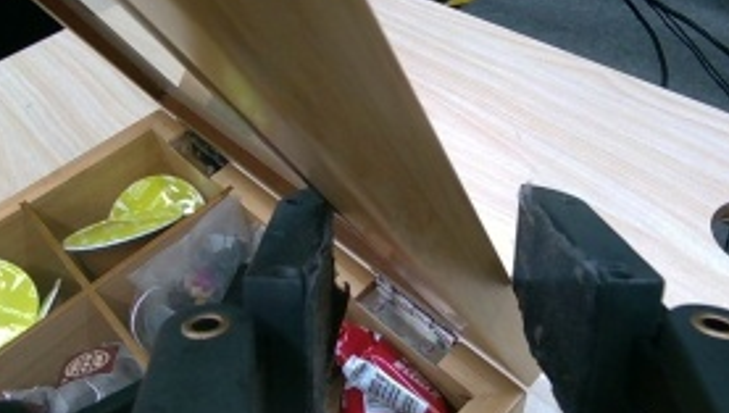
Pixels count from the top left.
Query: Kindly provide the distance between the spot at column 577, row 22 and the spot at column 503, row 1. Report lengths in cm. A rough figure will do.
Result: 23cm
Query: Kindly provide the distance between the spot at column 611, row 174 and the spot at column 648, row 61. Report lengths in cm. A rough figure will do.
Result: 123cm
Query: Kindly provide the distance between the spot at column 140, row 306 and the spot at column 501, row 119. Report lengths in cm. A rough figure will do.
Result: 25cm
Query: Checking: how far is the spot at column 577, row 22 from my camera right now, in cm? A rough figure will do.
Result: 152cm
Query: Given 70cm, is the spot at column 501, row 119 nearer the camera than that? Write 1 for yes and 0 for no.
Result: 1
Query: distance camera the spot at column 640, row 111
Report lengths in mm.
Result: 366mm
